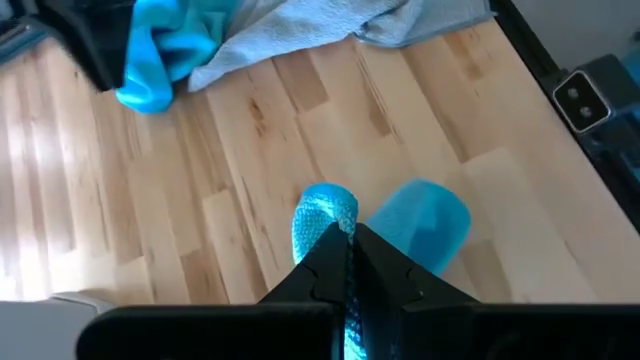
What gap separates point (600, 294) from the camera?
258 millimetres

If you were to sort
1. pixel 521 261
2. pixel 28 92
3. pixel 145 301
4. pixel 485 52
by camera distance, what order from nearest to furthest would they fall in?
1. pixel 521 261
2. pixel 485 52
3. pixel 145 301
4. pixel 28 92

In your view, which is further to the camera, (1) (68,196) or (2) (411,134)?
(1) (68,196)

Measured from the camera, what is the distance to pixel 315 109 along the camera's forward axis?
0.351 meters

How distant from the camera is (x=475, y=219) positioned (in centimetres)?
29.1

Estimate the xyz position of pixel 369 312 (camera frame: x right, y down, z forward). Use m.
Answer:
(0.012, 0.032, 0.079)

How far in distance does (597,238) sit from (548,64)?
0.162 meters

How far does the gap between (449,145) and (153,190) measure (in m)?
0.334

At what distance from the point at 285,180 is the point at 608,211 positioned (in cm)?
29.0

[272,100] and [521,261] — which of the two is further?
[272,100]

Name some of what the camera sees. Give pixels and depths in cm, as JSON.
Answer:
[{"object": "light blue towel", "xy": [330, 219], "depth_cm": 10.5}]

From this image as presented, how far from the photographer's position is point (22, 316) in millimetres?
280

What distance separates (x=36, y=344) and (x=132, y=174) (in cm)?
19.2

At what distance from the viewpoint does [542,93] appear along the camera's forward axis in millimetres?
297

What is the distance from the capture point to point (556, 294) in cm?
26.5

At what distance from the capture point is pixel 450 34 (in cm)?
32.9

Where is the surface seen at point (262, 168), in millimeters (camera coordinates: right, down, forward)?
(-65, -16, 354)

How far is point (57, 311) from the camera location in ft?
1.013
